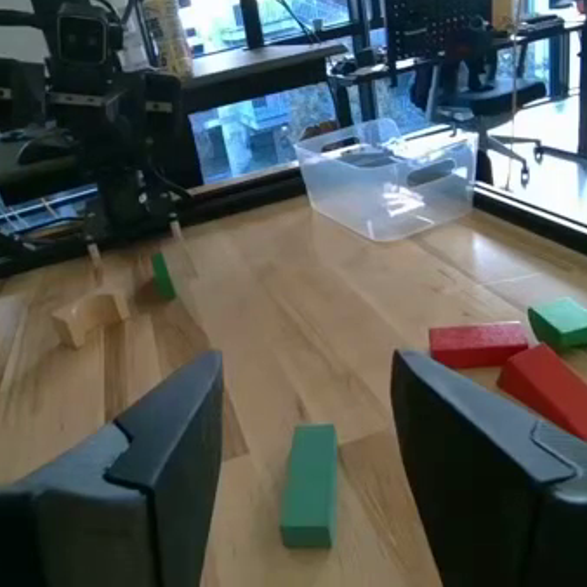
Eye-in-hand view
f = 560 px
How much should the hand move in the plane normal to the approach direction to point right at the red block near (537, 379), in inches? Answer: Shift 5.9 in right and 4.6 in down.
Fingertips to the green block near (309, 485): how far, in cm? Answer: 20.7 cm.
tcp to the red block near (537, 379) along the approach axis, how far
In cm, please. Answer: Something like 18.9 cm.
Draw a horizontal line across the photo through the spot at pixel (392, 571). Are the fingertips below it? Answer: No.
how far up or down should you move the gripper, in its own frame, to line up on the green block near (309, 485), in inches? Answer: Go 5.9 in down.
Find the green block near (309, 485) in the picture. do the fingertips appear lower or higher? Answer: The fingertips are higher in the picture.
